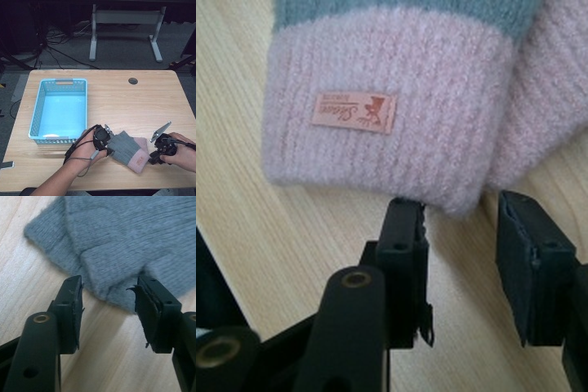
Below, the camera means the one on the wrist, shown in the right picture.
> Depth estimate for the pink cuff at 397,123, please.
About 10.1 centimeters from the camera.
> Compute the depth of the small label at 355,111 in camera coordinates.
The camera is 10.6 centimeters from the small label at 355,111.
> Would you mind estimating how wide the small label at 355,111 is?
I'd estimate 1.1 centimeters.
> Estimate the true distance between the small label at 355,111 and the pink cuff at 397,123.
About 1.4 centimeters.
